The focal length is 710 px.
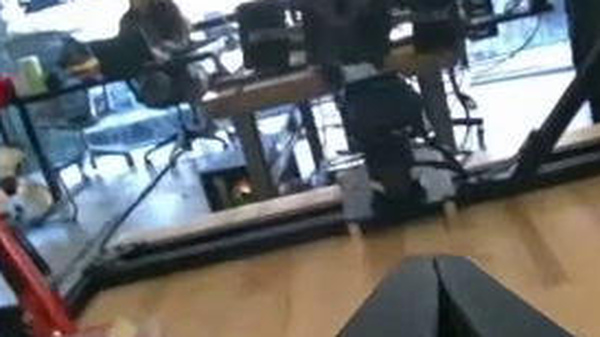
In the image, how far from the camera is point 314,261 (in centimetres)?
74.7

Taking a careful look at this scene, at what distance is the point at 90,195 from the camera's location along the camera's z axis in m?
4.324

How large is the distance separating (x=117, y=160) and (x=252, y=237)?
3.836m

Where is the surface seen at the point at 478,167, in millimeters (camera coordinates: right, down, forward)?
(210, -1, 815)

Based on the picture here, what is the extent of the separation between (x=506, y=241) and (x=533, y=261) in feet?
0.180

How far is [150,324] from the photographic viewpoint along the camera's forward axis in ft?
1.668

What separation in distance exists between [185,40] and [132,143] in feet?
2.805

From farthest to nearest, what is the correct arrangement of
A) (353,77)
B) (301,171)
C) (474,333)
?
(301,171) > (353,77) > (474,333)

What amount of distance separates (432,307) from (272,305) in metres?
0.608

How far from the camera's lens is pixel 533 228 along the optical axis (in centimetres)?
67.2

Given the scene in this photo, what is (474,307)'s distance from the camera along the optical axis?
8.3 cm

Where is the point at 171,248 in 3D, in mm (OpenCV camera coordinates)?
(-149, 95, 860)

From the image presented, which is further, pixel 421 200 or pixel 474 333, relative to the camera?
pixel 421 200

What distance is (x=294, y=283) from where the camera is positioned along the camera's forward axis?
713 millimetres

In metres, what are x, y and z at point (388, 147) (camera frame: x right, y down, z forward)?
(0.098, -0.023, 0.772)

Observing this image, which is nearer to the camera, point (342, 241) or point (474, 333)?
point (474, 333)

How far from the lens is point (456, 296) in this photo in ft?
0.287

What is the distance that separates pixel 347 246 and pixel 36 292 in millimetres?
311

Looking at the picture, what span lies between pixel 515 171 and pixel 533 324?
28.17 inches

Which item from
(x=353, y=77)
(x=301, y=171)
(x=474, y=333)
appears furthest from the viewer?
(x=301, y=171)

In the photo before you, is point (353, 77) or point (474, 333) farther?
point (353, 77)

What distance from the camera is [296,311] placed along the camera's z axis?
654 mm

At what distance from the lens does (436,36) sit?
0.600 metres
